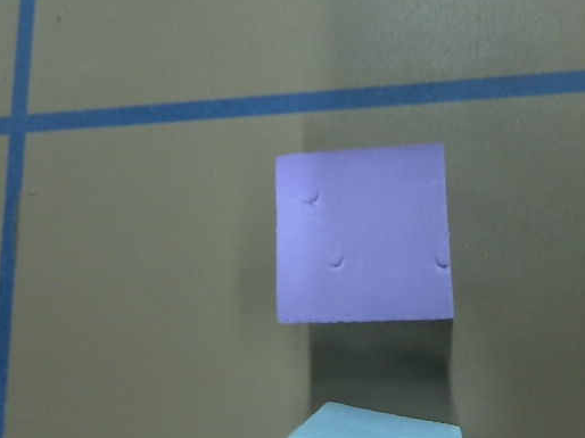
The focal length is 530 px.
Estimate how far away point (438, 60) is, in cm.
28.3
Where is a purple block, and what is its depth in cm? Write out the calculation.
Pixel: (363, 250)
Edge pixels: (355, 149), (366, 321)
Apparent size = √((366 - 355)² + (321 - 149)²) = 172 px
True size ≈ 6.8 cm
Distance = focal length · true size / apparent size = 530 · 6.8 / 172 = 21.0 cm
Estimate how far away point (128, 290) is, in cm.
30.1
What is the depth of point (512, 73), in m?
0.274
